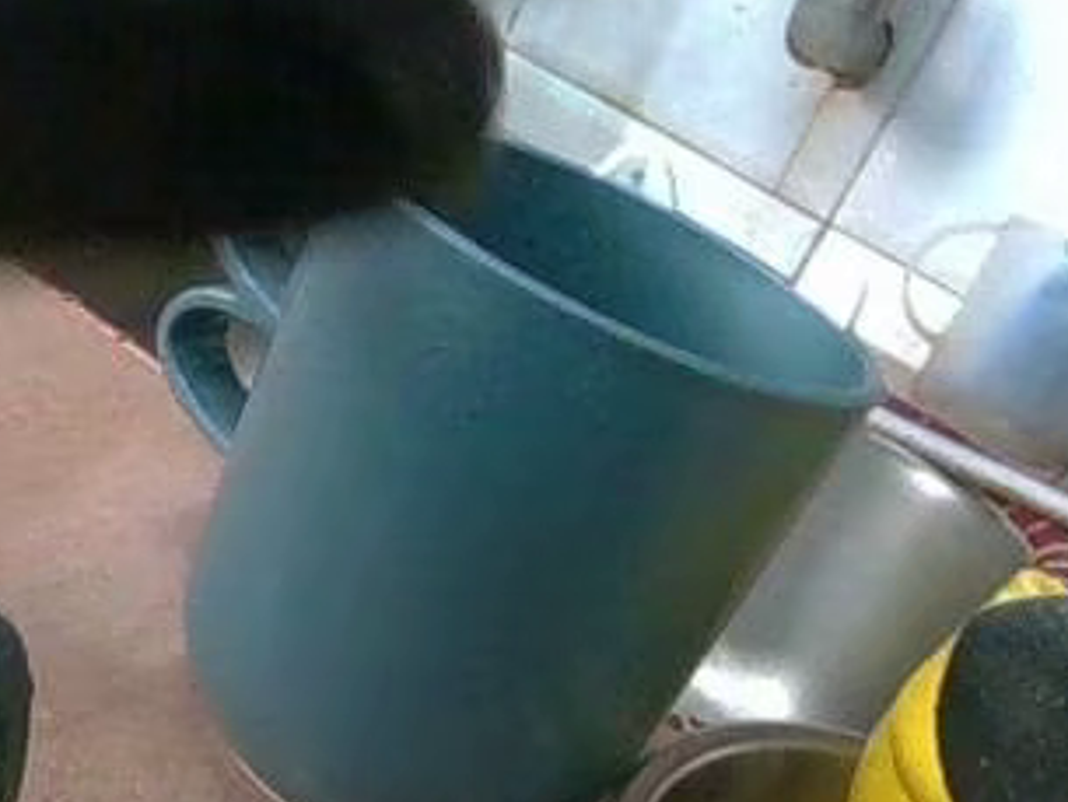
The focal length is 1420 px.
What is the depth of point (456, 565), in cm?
19.5
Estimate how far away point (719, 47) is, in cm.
66.6
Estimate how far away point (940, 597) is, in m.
0.543
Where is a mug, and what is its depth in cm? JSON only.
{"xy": [537, 422], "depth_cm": 18.1}
